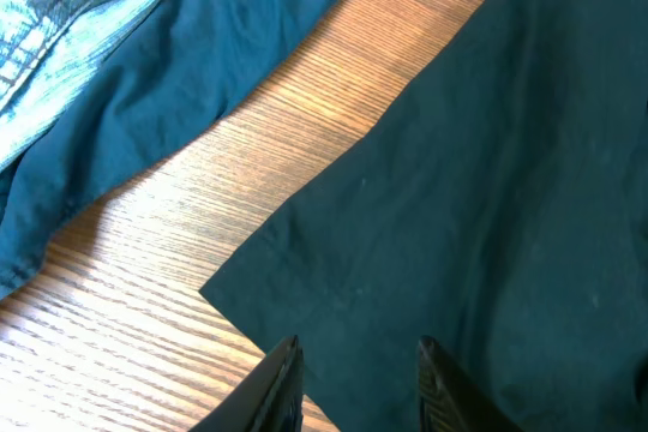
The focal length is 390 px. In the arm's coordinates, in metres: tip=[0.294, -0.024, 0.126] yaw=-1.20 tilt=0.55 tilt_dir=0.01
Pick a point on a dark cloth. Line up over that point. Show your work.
Dark cloth: at (207, 47)
Going straight down, the gripper lands at: (311, 288)
Error right in the picture ≈ -0.060 m
Error up in the picture ≈ 0.134 m
Picture right, in the arm's axes = (cos(yaw), sin(yaw)) = (cos(-1.20), sin(-1.20)) = (0.362, -0.932)
Picture up, in the arm's axes = (-sin(yaw), cos(yaw)) = (0.932, 0.362)
Move = error right × picture right + error up × picture up = -0.060 × (0.362, -0.932) + 0.134 × (0.932, 0.362) = (0.103, 0.104) m
Goal = tip + move = (0.294, -0.024) + (0.103, 0.104) = (0.397, 0.080) m
Length of the move = √(0.103² + 0.104²) = 0.146 m
Lined up already (within 0.02 m)? 0.146 ≥ 0.02, so no
